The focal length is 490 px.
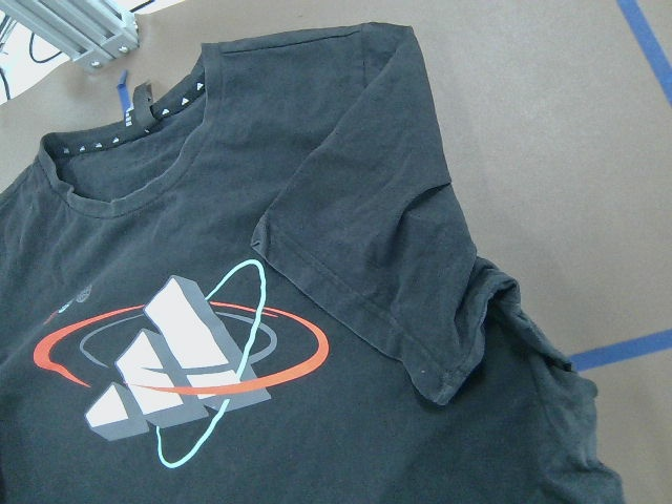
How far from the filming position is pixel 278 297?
35.8 cm

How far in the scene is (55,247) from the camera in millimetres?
442

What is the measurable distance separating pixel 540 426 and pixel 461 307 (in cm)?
7.9

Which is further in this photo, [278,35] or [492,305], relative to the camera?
[278,35]

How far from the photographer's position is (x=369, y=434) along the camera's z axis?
12.32 inches

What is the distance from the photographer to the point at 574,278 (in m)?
0.294

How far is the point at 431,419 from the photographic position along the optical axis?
0.301 meters

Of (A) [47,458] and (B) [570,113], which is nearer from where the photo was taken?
(B) [570,113]

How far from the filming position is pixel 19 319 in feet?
1.442

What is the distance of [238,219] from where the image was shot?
1.249 feet

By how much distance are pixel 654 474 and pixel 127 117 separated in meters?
0.468

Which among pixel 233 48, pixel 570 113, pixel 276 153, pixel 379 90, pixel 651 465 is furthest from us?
pixel 233 48

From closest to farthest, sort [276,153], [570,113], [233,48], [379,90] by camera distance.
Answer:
[570,113] → [379,90] → [276,153] → [233,48]

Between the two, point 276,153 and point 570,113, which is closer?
point 570,113

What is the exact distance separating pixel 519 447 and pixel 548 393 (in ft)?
0.125

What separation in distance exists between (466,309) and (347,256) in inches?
3.69

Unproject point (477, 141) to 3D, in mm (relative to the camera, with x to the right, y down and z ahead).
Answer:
(96, -75, 333)

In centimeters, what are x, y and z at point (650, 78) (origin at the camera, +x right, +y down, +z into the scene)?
(19.6, -10.8, 30.2)

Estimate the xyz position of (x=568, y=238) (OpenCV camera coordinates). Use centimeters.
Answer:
(14.3, -0.7, 30.0)

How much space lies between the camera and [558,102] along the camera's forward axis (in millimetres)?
319

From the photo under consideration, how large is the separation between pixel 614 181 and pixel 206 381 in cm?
31.0

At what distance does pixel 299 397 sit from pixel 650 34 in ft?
1.084

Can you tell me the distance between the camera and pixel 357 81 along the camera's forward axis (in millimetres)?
371
